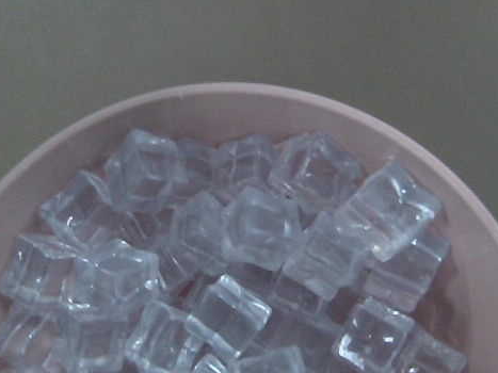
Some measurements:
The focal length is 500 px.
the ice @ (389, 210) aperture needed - 2.6 cm.
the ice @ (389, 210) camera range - 17.1 cm.
